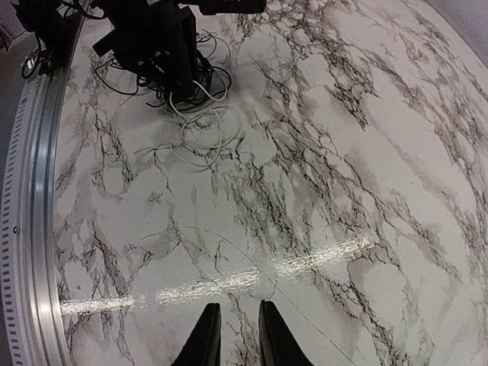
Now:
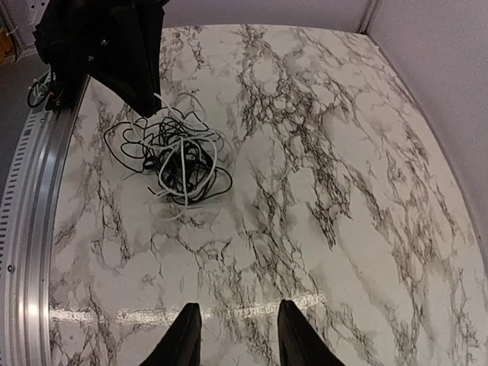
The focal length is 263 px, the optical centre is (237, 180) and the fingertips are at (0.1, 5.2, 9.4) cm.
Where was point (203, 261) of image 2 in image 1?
[216, 163]
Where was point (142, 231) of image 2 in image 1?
[143, 148]
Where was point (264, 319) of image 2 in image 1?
[301, 221]
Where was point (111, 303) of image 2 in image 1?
[117, 235]
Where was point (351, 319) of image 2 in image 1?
[407, 210]
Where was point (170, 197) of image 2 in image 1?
[170, 106]
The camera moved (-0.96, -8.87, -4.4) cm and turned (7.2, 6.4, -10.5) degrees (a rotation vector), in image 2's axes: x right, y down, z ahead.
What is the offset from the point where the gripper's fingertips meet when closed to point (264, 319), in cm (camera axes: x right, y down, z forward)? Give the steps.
Same point in image 1: (301, 221)
Lens distortion: too large to triangulate
Depth by eye ~ 27.9 cm
Right of the camera ~ 3.2 cm
Down from the camera ~ 16.3 cm
Offset = (right, down, depth) - fingertips = (3.2, 16.3, 27.9) - (0.1, 5.2, 9.4) = (3.1, 11.1, 18.5) cm
Between the fingers? no
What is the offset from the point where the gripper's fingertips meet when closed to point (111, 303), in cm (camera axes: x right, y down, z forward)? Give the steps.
Same point in image 1: (117, 235)
Lens distortion: too large to triangulate
Depth by eye ~ 27.2 cm
Right of the camera ~ -15.4 cm
Down from the camera ~ 14.9 cm
Offset = (right, down, depth) - fingertips = (-15.4, 14.9, 27.2) - (0.1, 5.2, 9.4) = (-15.5, 9.7, 17.8) cm
Between the fingers? no
